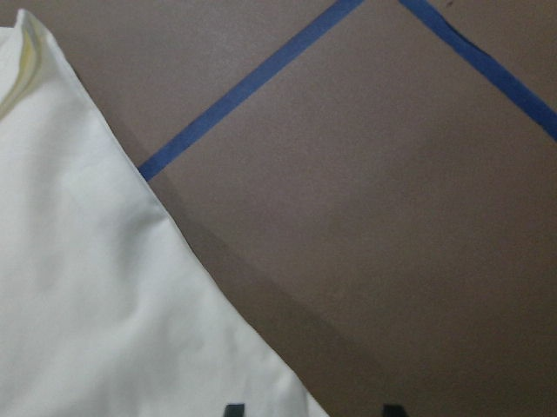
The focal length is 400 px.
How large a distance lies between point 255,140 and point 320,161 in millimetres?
36

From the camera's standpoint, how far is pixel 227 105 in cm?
21.4

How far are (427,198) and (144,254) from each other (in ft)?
0.459

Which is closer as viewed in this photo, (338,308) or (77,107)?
(338,308)

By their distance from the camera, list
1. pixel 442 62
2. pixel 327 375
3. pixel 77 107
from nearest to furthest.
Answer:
pixel 327 375, pixel 442 62, pixel 77 107

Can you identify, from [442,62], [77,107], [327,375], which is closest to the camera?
[327,375]

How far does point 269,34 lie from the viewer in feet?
0.720

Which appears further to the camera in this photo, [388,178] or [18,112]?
[18,112]

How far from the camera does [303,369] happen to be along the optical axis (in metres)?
0.182

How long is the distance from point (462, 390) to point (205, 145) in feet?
0.544

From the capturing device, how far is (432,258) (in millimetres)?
183

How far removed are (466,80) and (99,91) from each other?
0.646 feet

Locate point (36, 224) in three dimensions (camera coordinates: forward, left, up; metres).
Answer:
(0.212, 0.129, -0.009)

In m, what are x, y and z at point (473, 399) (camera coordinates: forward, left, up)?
(0.169, -0.082, -0.081)

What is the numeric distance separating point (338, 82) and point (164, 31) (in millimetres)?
106

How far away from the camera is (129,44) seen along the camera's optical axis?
233 millimetres

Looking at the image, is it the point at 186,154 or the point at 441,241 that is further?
the point at 186,154

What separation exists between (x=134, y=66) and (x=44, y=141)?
0.066m

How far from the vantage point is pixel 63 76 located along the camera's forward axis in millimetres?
236

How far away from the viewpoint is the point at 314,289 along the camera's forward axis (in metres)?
0.188

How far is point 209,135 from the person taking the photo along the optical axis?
0.213m

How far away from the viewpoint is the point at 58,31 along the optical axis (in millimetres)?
244

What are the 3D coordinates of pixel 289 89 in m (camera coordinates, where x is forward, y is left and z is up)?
(0.211, -0.005, 0.062)
